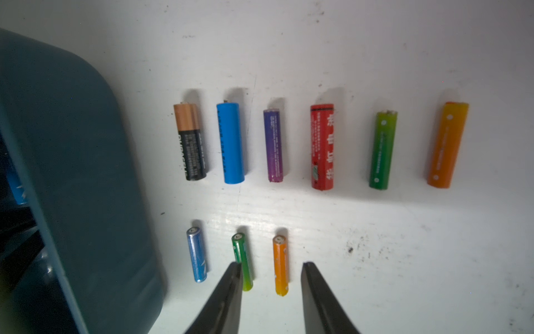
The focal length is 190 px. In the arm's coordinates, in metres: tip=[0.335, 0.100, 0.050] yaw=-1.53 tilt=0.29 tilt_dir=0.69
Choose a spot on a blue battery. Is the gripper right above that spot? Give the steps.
Blue battery: pixel (227, 109)
Spot straight below the gripper: (278, 225)
Gap right in the picture ≈ -0.032 m
Gap up in the picture ≈ 0.075 m
Picture right, in the arm's axes = (cos(yaw), sin(yaw)) = (cos(-1.53), sin(-1.53)) = (0.041, -0.999)
Picture up, in the arm's axes = (-sin(yaw), cos(yaw)) = (0.999, 0.041)
Move = gap right · picture right + gap up · picture up = -0.032 · (0.041, -0.999) + 0.075 · (0.999, 0.041) = (0.074, 0.035) m
Goal = tip + move = (0.335, 0.100) + (0.074, 0.035) = (0.409, 0.135) m
Length of the move = √(0.074² + 0.035²) = 0.082 m
Lined up (within 0.02 m)? 0.082 ≥ 0.02, so no
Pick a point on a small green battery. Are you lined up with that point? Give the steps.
Small green battery: pixel (386, 117)
Spot straight below the gripper: (278, 225)
Gap right in the picture ≈ 0.059 m
Gap up in the picture ≈ 0.072 m
Picture right, in the arm's axes = (cos(yaw), sin(yaw)) = (cos(-1.53), sin(-1.53)) = (0.041, -0.999)
Picture up, in the arm's axes = (-sin(yaw), cos(yaw)) = (0.999, 0.041)
Move = gap right · picture right + gap up · picture up = 0.059 · (0.041, -0.999) + 0.072 · (0.999, 0.041) = (0.074, -0.056) m
Goal = tip + move = (0.335, 0.100) + (0.074, -0.056) = (0.409, 0.044) m
Length of the move = √(0.074² + (-0.056)²) = 0.093 m
Lined up (within 0.02 m)? 0.093 ≥ 0.02, so no
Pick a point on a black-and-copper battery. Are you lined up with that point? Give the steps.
Black-and-copper battery: pixel (186, 112)
Spot straight below the gripper: (278, 225)
Gap right in the picture ≈ -0.060 m
Gap up in the picture ≈ 0.075 m
Picture right, in the arm's axes = (cos(yaw), sin(yaw)) = (cos(-1.53), sin(-1.53)) = (0.041, -0.999)
Picture up, in the arm's axes = (-sin(yaw), cos(yaw)) = (0.999, 0.041)
Move = gap right · picture right + gap up · picture up = -0.060 · (0.041, -0.999) + 0.075 · (0.999, 0.041) = (0.072, 0.063) m
Goal = tip + move = (0.335, 0.100) + (0.072, 0.063) = (0.407, 0.163) m
Length of the move = √(0.072² + 0.063²) = 0.096 m
Lined up (within 0.02 m)? 0.096 ≥ 0.02, so no
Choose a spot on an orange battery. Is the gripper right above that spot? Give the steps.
Orange battery: pixel (455, 109)
Spot straight below the gripper: (278, 225)
Gap right in the picture ≈ 0.090 m
Gap up in the picture ≈ 0.076 m
Picture right, in the arm's axes = (cos(yaw), sin(yaw)) = (cos(-1.53), sin(-1.53)) = (0.041, -0.999)
Picture up, in the arm's axes = (-sin(yaw), cos(yaw)) = (0.999, 0.041)
Move = gap right · picture right + gap up · picture up = 0.090 · (0.041, -0.999) + 0.076 · (0.999, 0.041) = (0.080, -0.087) m
Goal = tip + move = (0.335, 0.100) + (0.080, -0.087) = (0.415, 0.013) m
Length of the move = √(0.080² + (-0.087)²) = 0.118 m
Lined up (within 0.02 m)? 0.118 ≥ 0.02, so no
